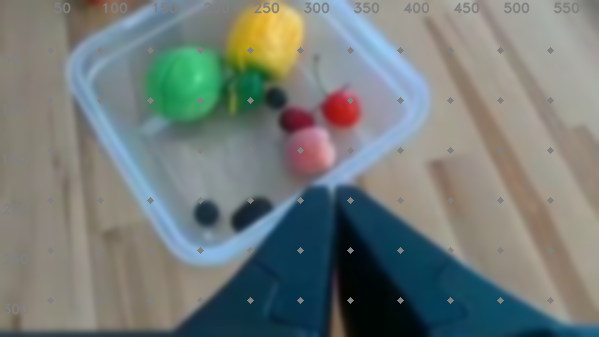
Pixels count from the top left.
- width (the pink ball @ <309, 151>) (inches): 1.2
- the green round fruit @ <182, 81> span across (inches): 2.1
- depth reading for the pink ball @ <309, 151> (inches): 14.7
